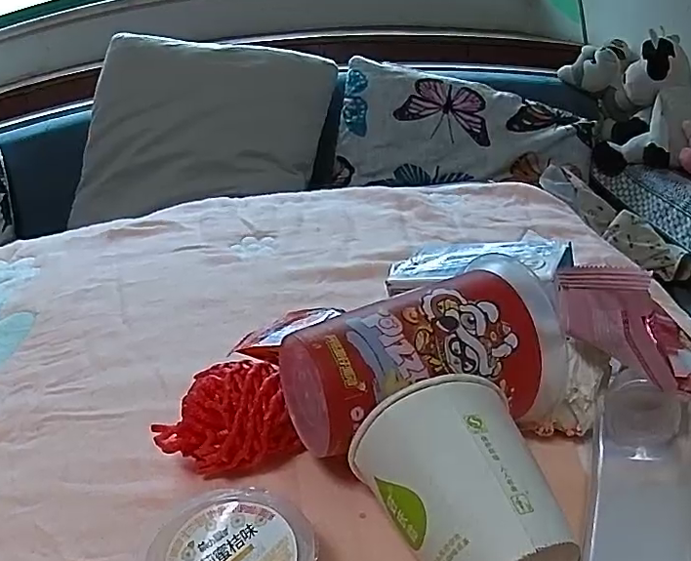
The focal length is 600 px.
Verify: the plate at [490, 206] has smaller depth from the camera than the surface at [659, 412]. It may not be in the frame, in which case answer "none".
none
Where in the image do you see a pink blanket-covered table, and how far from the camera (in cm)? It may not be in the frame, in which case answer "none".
[66, 403], 34.1 cm
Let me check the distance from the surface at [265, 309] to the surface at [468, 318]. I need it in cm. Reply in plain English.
From the surface at [265, 309] to the surface at [468, 318] it is 20.3 cm.
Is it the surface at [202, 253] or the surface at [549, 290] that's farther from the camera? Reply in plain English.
Of the surface at [202, 253] and the surface at [549, 290], the one sitting further away is the surface at [202, 253].
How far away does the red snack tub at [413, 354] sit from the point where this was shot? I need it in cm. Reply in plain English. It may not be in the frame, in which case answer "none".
The depth of the red snack tub at [413, 354] is 24.6 cm.
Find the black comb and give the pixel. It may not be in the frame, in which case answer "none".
none
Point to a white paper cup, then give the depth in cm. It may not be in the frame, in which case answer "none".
[462, 496], 19.9 cm
